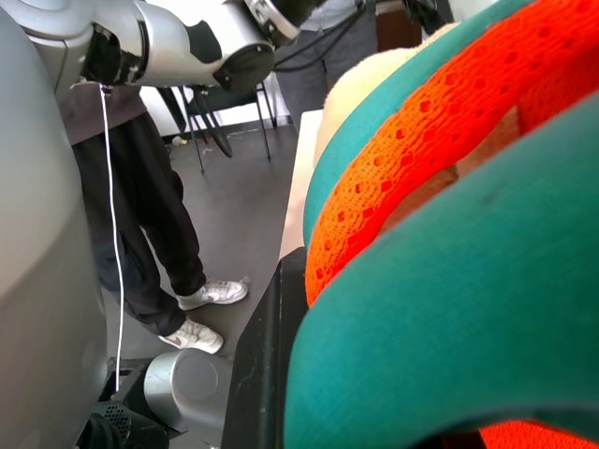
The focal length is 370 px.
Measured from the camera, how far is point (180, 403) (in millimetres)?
363

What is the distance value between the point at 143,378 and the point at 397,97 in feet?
1.291

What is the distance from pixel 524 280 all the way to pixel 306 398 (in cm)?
3.3

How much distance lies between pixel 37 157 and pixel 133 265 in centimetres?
72.3

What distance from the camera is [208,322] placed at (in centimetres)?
104.1

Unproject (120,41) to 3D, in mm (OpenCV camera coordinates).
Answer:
(-126, -131, 258)

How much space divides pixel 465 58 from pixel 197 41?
304 mm

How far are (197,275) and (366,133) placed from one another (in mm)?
1007

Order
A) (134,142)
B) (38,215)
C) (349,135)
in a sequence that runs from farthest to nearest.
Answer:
(134,142) → (38,215) → (349,135)

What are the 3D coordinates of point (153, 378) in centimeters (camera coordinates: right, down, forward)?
(-14.4, 15.8, 36.3)

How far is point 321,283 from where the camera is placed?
0.207ft

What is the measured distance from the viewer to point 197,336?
97.6 centimetres

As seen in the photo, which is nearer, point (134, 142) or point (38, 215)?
point (38, 215)

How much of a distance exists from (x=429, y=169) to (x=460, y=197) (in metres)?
0.011

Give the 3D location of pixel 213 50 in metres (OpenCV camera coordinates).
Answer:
(-0.071, -0.150, 0.315)

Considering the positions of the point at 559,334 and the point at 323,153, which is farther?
the point at 323,153

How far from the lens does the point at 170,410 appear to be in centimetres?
35.9

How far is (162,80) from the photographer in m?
0.305

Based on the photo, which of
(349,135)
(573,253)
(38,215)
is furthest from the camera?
(38,215)

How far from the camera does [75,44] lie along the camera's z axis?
0.743 feet

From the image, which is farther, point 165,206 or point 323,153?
point 165,206

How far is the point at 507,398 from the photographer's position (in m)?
0.046

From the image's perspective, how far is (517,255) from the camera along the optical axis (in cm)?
4.2
